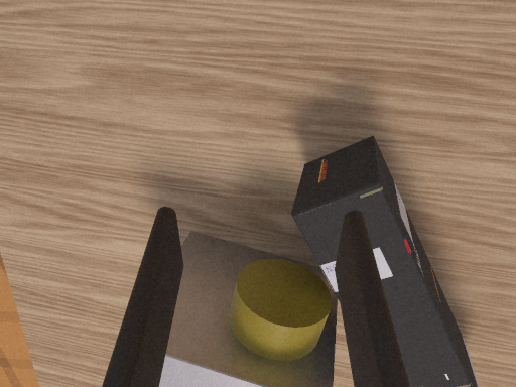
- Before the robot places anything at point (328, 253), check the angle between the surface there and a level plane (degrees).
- About 0°
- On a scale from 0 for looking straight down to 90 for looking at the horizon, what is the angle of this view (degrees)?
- About 29°
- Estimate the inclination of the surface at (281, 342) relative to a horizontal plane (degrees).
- About 11°
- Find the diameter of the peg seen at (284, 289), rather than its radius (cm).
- About 4.5 cm
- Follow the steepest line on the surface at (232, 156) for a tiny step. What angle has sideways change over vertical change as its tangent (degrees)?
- About 90°
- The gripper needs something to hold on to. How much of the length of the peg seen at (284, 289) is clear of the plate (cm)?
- About 2.1 cm
